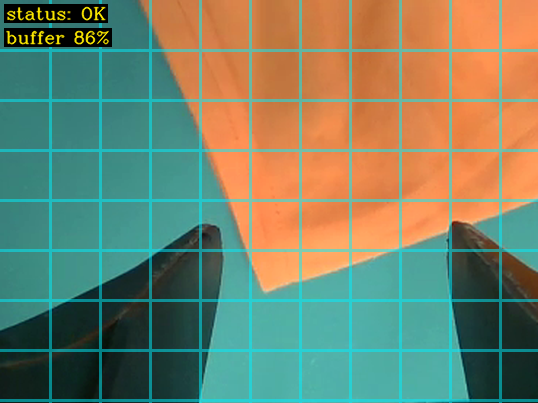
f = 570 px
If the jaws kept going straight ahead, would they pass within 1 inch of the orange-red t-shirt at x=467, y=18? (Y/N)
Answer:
N.
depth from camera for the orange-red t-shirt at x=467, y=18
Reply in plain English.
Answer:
The depth is 7.7 inches.
